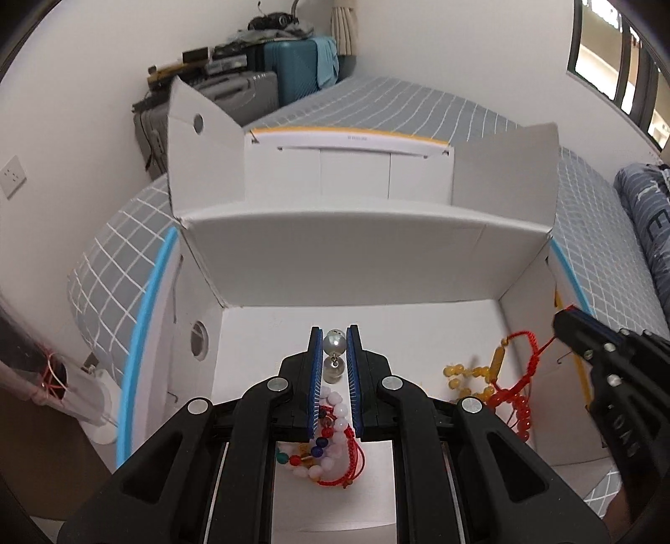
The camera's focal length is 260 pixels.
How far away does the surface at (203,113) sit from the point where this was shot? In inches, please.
7 inches
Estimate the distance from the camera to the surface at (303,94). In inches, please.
32 inches
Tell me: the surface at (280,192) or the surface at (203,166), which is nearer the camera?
the surface at (203,166)
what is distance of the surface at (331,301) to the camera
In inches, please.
10 inches
